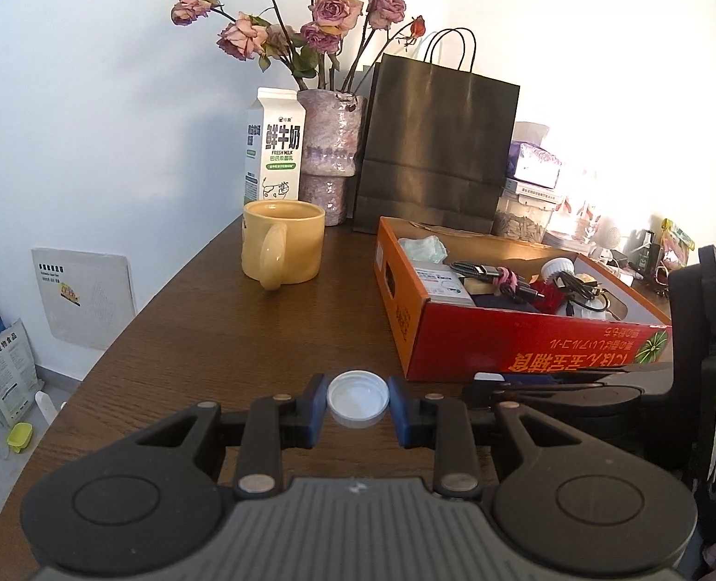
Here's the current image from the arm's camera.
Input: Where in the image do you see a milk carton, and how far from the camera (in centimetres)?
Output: <273, 146>, 48.2 centimetres
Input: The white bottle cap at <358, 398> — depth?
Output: 13.5 centimetres
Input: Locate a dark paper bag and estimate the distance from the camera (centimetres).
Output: <436, 142>, 54.7 centimetres
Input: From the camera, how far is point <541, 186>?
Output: 54.7 centimetres
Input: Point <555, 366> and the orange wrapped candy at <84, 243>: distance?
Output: Not visible
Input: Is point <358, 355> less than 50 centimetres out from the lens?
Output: Yes
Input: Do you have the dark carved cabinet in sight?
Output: No
